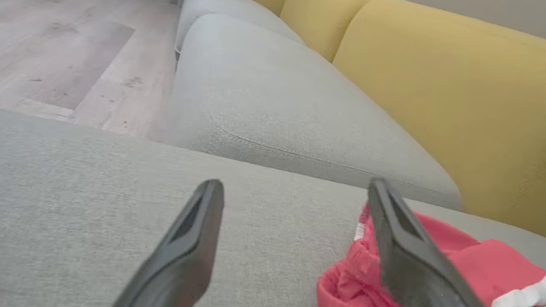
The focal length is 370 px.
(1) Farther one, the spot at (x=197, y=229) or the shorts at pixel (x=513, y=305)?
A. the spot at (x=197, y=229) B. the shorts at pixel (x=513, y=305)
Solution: B
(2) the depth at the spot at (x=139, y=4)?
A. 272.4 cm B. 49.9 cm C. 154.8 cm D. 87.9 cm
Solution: A
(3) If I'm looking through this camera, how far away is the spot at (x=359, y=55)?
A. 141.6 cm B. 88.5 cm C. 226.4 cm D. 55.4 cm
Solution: A
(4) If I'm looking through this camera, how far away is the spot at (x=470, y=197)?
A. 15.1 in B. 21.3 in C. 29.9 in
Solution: C
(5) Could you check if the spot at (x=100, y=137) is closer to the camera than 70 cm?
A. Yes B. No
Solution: A
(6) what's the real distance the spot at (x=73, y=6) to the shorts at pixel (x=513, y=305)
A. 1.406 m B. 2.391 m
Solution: B
